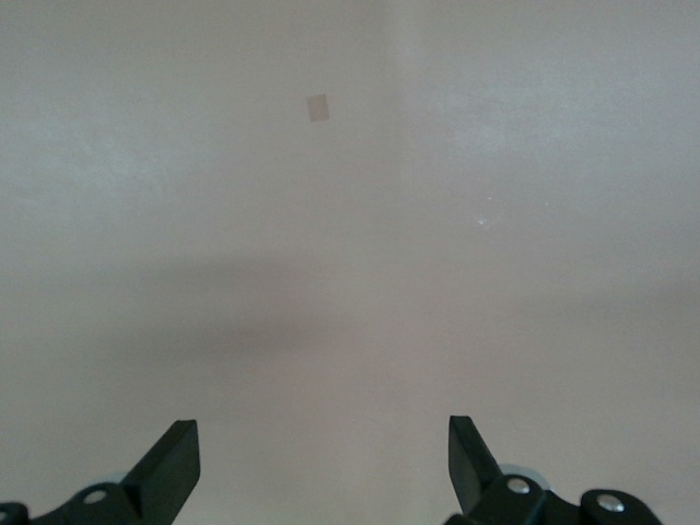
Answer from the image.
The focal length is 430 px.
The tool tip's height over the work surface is 0.39 metres.
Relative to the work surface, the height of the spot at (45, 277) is 0.00 metres.
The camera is 0.53 metres above the work surface.
